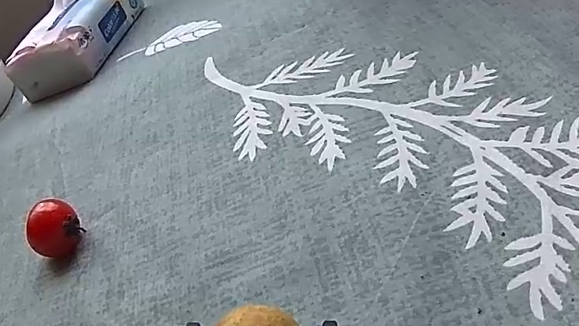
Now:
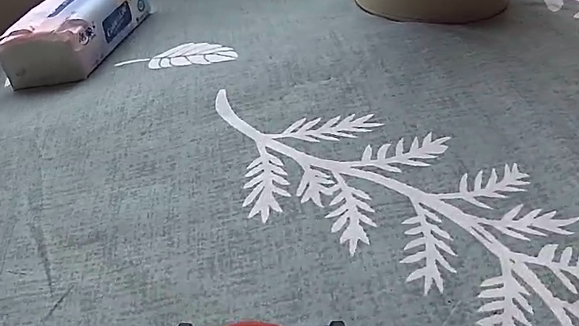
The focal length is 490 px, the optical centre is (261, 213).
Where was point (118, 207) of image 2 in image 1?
[128, 178]
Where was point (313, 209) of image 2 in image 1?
[293, 139]
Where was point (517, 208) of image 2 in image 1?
[486, 101]
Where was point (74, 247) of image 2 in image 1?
[93, 220]
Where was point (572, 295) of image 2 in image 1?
[546, 169]
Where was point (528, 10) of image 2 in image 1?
out of view
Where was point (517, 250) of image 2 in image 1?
[487, 138]
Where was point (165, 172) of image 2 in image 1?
[166, 139]
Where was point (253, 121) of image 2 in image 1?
[238, 78]
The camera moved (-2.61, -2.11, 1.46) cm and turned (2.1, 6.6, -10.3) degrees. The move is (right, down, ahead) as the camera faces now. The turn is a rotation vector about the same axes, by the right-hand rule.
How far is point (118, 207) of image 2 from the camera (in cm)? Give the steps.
Same point in image 1: (128, 178)
Lens distortion: small
Without the rotation = (128, 178) rotated by (-2.1, -6.6, 10.3) degrees = (73, 166)
Shift in x = 73 − 118 = -45 px
Pixels from centre = 73 − 261 = -188 px
Depth = (focal length × move right − pixels from centre × move ahead) / shift = (490 × (-2.61) − (-188) × 1.46) / (-45) = (-1278.9 − (-274.48)) / (-45) = -1004.42 / (-45) = 22.3 cm
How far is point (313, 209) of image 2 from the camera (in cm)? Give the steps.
Same point in image 1: (293, 139)
Lens distortion: small
Without the rotation = (293, 139) rotated by (-2.1, -6.6, 10.3) degrees = (248, 159)
Shift in x = 248 − 313 = -65 px
Pixels from centre = 248 − 261 = -13 px
Depth = (focal length × move right − pixels from centre × move ahead) / shift = (490 × (-2.61) − (-13) × 1.46) / (-65) = (-1278.9 − (-18.98)) / (-65) = -1259.92 / (-65) = 19.4 cm
